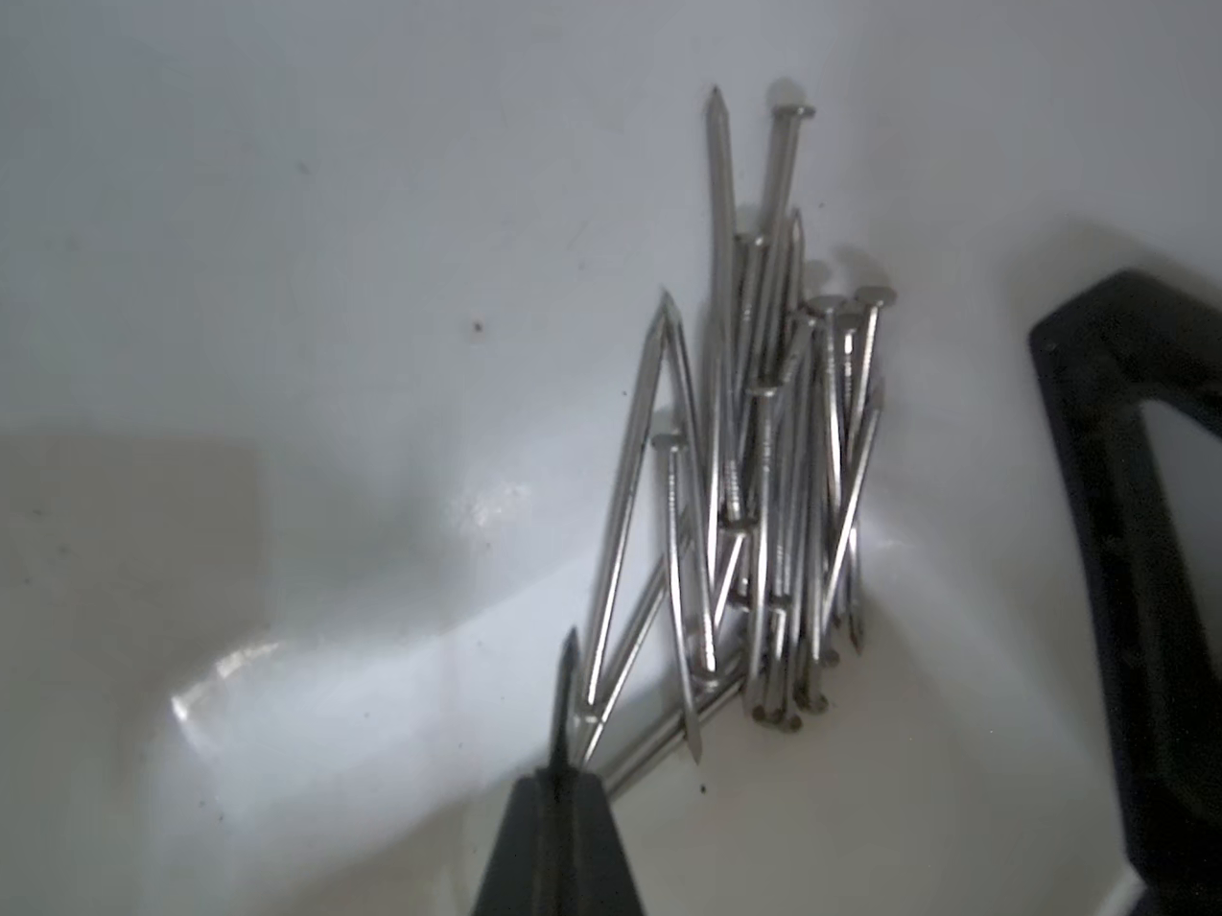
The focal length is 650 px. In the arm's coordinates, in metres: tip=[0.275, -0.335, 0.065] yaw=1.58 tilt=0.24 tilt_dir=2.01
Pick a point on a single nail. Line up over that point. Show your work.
Single nail: at (570, 681)
Spot straight below the gripper: (530, 636)
Gap right in the picture ≈ 0.008 m
Gap up in the picture ≈ -0.013 m
Picture right, in the arm's axes = (cos(yaw), sin(yaw)) = (cos(1.58), sin(1.58)) = (-0.009, 1.000)
Picture up, in the arm's axes = (-sin(yaw), cos(yaw)) = (-1.000, -0.009)
Move = gap right × picture right + gap up × picture up = 0.008 × (-0.009, 1.000) + (-0.013) × (-1.000, -0.009) = (0.013, 0.008) m
Target = tip + move = (0.275, -0.335) + (0.013, 0.008) = (0.288, -0.327) m
Length of the move = √(0.013² + 0.008²) = 0.015 m
Lined up to begin with (within 0.02 m)? 0.015 < 0.02, so yes
